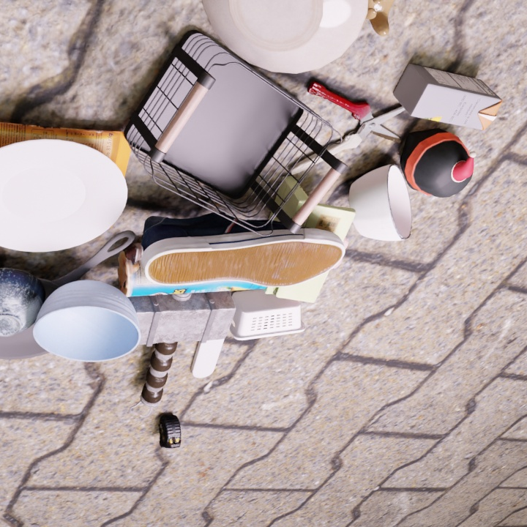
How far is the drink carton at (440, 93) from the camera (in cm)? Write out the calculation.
Edge pixels: (395, 86), (498, 109)
Real size ~ 14.5 cm
Size in pixels = sqrt((498 - 395)**2 + (109 - 86)**2) = 106 px
Focal length ~ 670 px
Depth = focal length * real size / size in pixels = 670 * 14.5 / 106 = 91.7 cm
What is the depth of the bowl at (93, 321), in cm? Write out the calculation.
Edge pixels: (32, 331), (140, 331)
Real size ~ 15.4 cm
Size in pixels = 140 - 32 = 108 px
Depth = focal length * real size / size in pixels = 670 * 15.4 / 108 = 95.5 cm
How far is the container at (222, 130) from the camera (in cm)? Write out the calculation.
Edge pixels: (155, 79), (323, 196)
Real size ~ 25.1 cm
Size in pixels = sqrt((323 - 155)**2 + (196 - 79)**2) = 205 px
Depth = focal length * real size / size in pixels = 670 * 25.1 / 205 = 82.0 cm
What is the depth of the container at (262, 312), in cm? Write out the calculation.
Edge pixels: (229, 328), (303, 328)
Real size ~ 12.4 cm
Size in pixels = 303 - 229 = 74 px
Depth = focal length * real size / size in pixels = 670 * 12.4 / 74 = 112.3 cm
